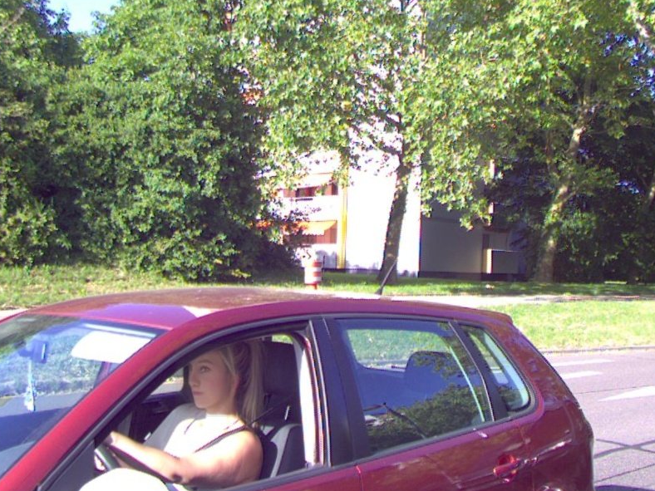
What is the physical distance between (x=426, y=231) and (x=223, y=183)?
80.8 feet

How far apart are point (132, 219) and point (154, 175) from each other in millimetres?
1262

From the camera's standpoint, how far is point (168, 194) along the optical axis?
72.4 ft

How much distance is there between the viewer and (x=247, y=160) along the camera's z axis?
2406 centimetres

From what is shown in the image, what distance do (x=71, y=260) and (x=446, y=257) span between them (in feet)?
98.5

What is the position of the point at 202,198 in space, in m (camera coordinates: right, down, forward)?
(-3.54, -1.28, 22.95)

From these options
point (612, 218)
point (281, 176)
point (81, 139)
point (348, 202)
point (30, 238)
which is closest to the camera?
point (30, 238)

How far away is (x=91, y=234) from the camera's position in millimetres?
21440

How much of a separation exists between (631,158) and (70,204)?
2973 centimetres

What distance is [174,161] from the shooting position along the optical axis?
22508mm

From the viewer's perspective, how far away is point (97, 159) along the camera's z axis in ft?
71.0

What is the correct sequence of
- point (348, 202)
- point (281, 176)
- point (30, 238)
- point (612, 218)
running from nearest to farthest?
point (30, 238)
point (281, 176)
point (612, 218)
point (348, 202)

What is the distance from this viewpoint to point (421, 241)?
45766 mm

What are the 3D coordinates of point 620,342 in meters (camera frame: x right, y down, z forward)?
(6.03, 1.96, 17.84)

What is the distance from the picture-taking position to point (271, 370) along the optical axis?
4007 mm

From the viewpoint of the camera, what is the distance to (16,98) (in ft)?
75.2

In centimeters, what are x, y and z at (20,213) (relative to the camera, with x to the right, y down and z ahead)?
(-754, -77, 1958)

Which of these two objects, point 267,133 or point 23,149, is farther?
point 267,133

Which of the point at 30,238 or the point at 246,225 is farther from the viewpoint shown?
the point at 246,225

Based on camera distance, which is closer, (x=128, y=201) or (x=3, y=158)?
(x=3, y=158)

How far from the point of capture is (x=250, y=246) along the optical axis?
80.5 feet

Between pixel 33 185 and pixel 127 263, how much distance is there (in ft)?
10.6

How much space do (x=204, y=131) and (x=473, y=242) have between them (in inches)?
1190
